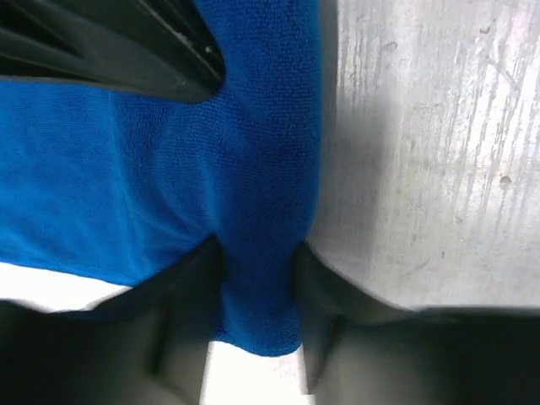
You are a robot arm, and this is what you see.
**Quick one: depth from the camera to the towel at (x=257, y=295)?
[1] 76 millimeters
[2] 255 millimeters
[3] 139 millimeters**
3

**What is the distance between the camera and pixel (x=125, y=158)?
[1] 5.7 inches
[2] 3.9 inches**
1

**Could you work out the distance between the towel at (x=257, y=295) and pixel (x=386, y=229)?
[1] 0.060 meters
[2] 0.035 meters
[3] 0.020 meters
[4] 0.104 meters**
1

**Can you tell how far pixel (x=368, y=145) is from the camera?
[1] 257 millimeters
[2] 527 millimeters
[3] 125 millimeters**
3

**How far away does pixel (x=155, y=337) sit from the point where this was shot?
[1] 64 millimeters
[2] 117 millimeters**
1

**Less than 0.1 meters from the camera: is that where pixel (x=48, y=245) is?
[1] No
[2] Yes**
1

